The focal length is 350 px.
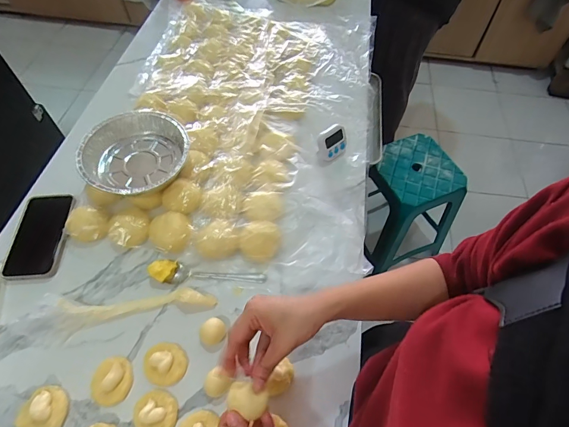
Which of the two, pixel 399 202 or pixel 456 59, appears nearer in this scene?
pixel 399 202

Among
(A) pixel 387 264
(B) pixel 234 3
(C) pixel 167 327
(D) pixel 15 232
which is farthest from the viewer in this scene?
(A) pixel 387 264

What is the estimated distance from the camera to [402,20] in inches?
54.07

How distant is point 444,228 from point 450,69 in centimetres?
147.1

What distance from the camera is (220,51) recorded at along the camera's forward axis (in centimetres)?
84.5

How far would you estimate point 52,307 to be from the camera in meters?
0.50

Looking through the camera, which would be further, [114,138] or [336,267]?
[114,138]

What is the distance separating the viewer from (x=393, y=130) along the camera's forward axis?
62.26 inches

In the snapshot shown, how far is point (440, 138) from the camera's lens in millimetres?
2002

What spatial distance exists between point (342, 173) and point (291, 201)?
0.15 meters

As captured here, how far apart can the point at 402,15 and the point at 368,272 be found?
4.079ft

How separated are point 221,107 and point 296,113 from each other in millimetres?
155

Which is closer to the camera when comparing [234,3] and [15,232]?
[15,232]

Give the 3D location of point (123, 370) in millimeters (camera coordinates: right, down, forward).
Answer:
(-212, 208, 478)

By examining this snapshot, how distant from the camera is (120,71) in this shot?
2.804 feet

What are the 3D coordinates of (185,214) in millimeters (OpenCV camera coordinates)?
(-167, 1, 605)

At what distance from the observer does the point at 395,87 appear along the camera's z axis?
60.87 inches

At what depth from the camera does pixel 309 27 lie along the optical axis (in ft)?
3.06

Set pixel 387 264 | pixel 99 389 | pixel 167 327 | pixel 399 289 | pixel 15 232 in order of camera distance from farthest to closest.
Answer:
pixel 387 264
pixel 15 232
pixel 167 327
pixel 99 389
pixel 399 289

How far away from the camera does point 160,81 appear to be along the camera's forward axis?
0.77m

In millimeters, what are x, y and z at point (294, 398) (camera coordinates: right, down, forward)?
(14, 242, 464)

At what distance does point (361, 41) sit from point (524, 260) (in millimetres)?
833

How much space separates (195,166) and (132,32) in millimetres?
2254
